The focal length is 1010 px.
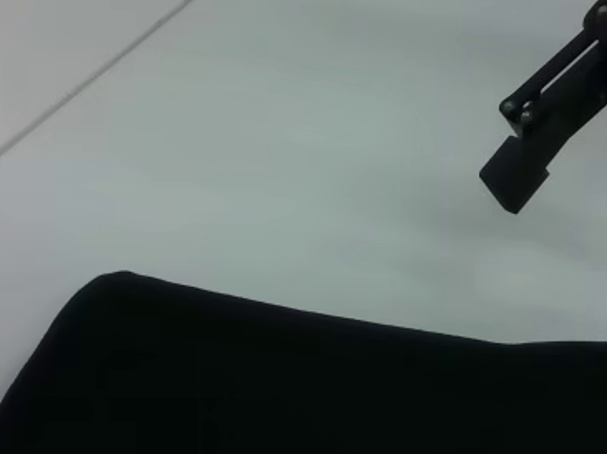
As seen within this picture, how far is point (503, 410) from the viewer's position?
359mm

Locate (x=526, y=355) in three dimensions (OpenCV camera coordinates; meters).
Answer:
(0.082, 0.048, 0.377)

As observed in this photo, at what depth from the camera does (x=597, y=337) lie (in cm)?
41.2

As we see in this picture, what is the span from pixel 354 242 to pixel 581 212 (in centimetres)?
11.4

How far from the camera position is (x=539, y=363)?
375 millimetres

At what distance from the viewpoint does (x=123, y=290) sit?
0.40 m

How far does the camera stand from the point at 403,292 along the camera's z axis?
42.5cm

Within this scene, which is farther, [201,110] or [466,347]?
[201,110]

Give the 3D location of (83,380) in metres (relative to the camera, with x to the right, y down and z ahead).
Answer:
(-0.079, 0.055, 0.359)

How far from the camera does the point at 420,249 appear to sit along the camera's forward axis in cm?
45.1

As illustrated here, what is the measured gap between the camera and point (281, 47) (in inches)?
24.14

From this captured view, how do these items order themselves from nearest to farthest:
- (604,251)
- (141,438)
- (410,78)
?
(141,438), (604,251), (410,78)

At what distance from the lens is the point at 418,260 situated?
44.4 cm

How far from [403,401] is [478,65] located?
1.003ft

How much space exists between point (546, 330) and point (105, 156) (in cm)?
22.5

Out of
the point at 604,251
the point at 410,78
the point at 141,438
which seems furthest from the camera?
the point at 410,78

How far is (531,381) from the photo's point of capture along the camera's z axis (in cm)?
36.8

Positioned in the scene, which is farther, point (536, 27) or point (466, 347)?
point (536, 27)

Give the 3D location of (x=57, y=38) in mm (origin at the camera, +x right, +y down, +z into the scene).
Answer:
(-146, -112, 597)

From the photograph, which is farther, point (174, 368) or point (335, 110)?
point (335, 110)

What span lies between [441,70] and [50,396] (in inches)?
13.40

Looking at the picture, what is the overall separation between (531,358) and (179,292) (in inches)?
5.34

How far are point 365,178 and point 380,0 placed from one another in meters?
0.23
